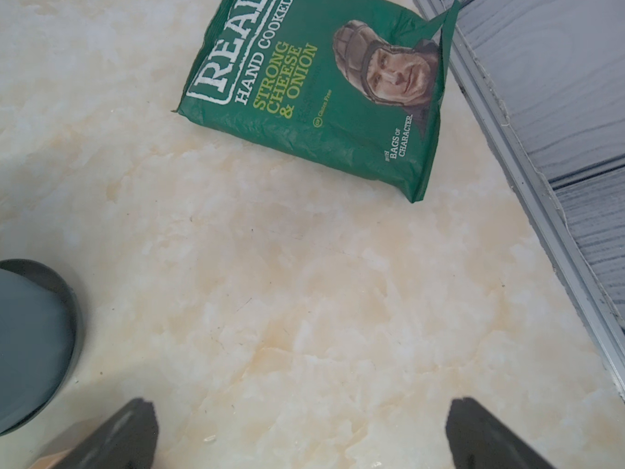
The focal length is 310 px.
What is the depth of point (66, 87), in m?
0.329
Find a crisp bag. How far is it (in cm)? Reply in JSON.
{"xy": [317, 75], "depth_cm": 29.2}
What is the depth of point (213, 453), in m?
0.238
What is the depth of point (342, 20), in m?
0.316
